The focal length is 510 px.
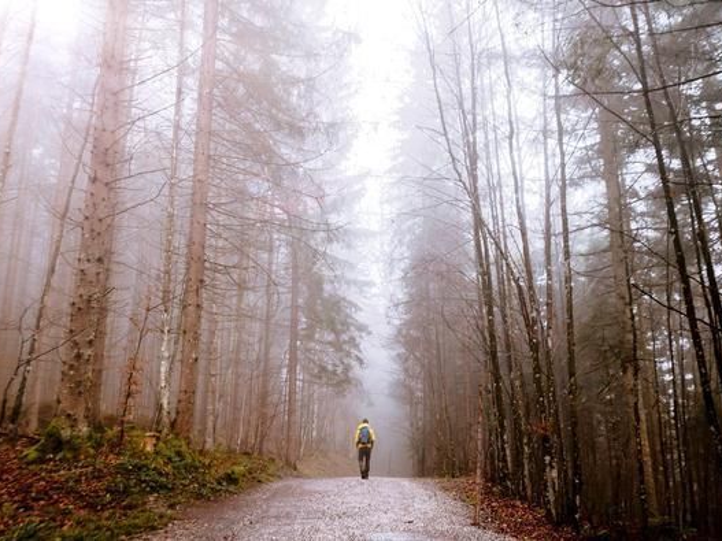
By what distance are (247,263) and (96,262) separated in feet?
30.2

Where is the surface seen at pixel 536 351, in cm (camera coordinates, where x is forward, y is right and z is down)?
(720, 250, 115)

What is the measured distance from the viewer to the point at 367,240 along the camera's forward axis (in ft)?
72.8

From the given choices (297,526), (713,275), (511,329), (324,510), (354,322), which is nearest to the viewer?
(713,275)

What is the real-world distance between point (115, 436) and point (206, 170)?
205 inches

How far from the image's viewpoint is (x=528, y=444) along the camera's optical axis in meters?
7.91

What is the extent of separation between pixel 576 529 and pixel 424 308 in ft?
46.1

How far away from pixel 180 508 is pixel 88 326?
2887 mm

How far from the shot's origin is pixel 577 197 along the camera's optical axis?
67.2 ft

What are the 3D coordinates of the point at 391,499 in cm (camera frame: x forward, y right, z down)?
(917, 55, 414)

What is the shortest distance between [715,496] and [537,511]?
700 centimetres

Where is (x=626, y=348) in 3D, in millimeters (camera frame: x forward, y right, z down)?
(9750, 5148, 1513)

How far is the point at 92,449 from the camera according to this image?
7.34 meters

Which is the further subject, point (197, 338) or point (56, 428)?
point (197, 338)

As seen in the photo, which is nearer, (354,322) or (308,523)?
(308,523)

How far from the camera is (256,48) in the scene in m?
11.8

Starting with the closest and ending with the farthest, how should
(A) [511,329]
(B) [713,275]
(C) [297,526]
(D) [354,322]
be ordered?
(B) [713,275]
(C) [297,526]
(A) [511,329]
(D) [354,322]

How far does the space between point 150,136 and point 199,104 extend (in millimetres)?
5222

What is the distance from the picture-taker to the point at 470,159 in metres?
8.52

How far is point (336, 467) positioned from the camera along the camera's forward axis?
31901 mm

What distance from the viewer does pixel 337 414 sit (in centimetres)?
4672

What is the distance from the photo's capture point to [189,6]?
14177 millimetres
